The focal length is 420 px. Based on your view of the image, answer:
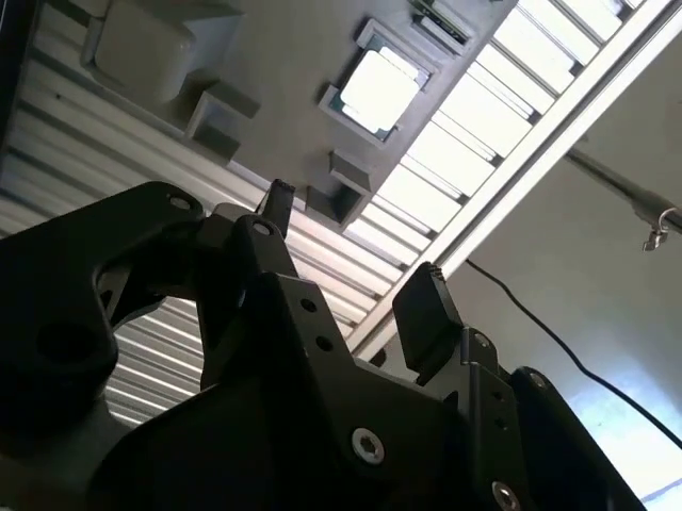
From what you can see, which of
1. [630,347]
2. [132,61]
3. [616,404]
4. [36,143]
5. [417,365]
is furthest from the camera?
[616,404]

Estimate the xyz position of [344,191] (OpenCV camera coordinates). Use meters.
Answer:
(0.003, -0.050, 0.329)

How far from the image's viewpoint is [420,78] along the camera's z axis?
279 millimetres

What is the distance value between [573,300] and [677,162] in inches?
20.37

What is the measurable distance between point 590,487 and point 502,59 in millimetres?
281

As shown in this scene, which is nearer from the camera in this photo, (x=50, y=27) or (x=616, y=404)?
(x=50, y=27)

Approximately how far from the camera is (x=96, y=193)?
33.7 centimetres

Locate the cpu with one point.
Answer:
[378, 87]

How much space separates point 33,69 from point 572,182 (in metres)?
1.28

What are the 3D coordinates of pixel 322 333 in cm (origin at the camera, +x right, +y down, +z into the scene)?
(-0.3, 1.5, 7.9)

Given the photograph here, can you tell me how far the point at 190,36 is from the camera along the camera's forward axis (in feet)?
0.52

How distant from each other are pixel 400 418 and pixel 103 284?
58mm

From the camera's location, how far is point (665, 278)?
1403 millimetres

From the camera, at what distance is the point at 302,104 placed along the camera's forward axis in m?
0.30

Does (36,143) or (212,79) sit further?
(36,143)

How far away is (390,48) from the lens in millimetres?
271

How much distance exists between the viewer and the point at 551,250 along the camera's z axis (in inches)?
52.59

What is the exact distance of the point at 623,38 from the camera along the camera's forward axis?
0.928 ft
